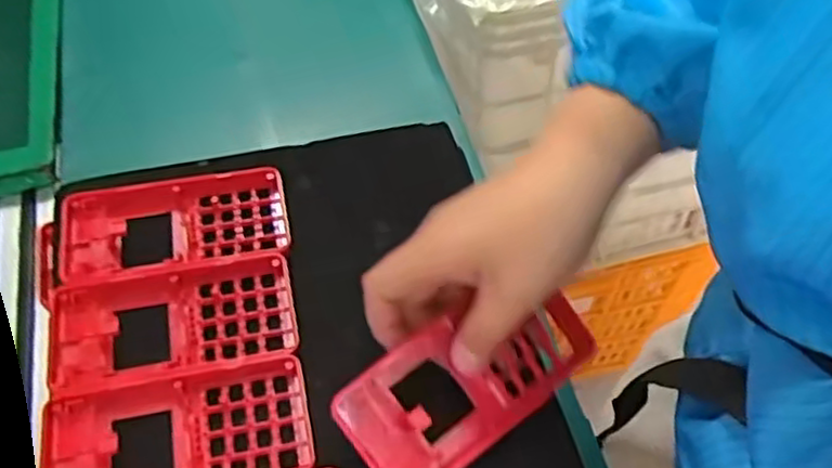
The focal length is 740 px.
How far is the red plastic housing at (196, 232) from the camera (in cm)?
42.7
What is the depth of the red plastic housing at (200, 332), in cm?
39.0
